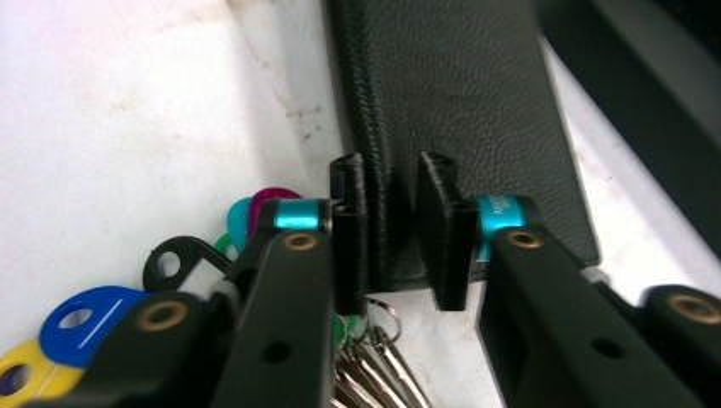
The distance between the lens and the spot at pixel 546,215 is 122mm.
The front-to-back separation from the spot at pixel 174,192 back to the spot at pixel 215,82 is 21mm.
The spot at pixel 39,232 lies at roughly 101mm from the camera.
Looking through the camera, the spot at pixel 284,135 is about 135mm away.
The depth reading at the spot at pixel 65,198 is 107mm.
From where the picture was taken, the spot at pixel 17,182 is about 105mm away.
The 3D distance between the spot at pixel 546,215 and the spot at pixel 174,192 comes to 120mm.
